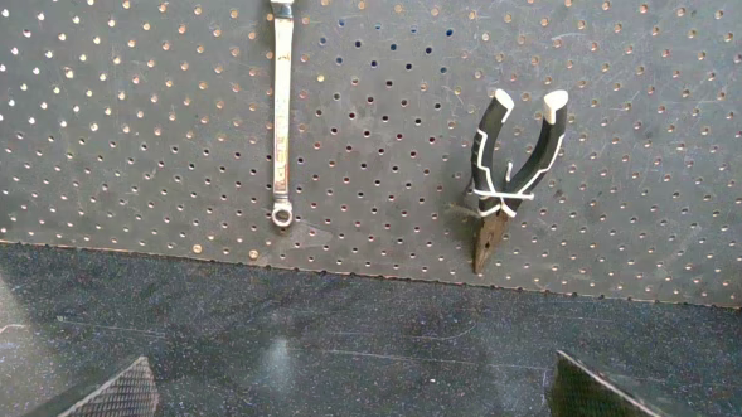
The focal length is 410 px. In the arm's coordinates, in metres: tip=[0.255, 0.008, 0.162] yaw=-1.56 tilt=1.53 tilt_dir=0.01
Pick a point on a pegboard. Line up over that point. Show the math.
Pegboard: at (111, 102)
Spot straight below the gripper: below the image
Error right in the image ≈ -0.198 m
Error up in the image ≈ 0.249 m
Image right, in the arm's axes = (cos(yaw), sin(yaw)) = (cos(-1.56), sin(-1.56)) = (0.011, -1.000)
Image up, in the arm's axes = (-sin(yaw), cos(yaw)) = (1.000, 0.011)
Move = error right × image right + error up × image up = -0.198 × (0.011, -1.000) + 0.249 × (1.000, 0.011) = (0.247, 0.201) m
Goal = tip + move = (0.255, 0.008) + (0.247, 0.201) = (0.502, 0.209) m
Length of the move = √(0.247² + 0.201²) = 0.318 m
Lined up to begin with (within 0.02 m)? 0.318 ≥ 0.02, so no
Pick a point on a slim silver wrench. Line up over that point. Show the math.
Slim silver wrench: at (279, 190)
Spot straight below the gripper: below the image
Error right in the image ≈ -0.061 m
Error up in the image ≈ 0.243 m
Image right, in the arm's axes = (cos(yaw), sin(yaw)) = (cos(-1.56), sin(-1.56)) = (0.011, -1.000)
Image up, in the arm's axes = (-sin(yaw), cos(yaw)) = (1.000, 0.011)
Move = error right × image right + error up × image up = -0.061 × (0.011, -1.000) + 0.243 × (1.000, 0.011) = (0.242, 0.064) m
Goal = tip + move = (0.255, 0.008) + (0.242, 0.064) = (0.497, 0.072) m
Length of the move = √(0.242² + 0.064²) = 0.250 m
Lined up to begin with (within 0.02 m)? 0.250 ≥ 0.02, so no
